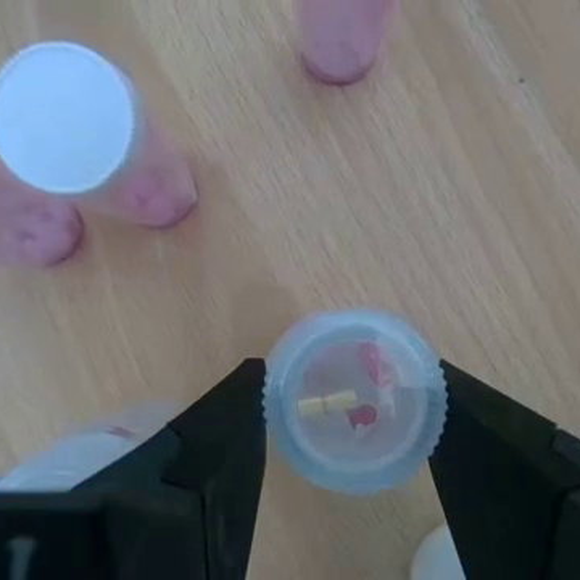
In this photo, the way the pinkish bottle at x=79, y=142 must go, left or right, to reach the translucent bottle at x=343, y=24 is right.
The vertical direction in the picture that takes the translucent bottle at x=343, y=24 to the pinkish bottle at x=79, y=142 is down.
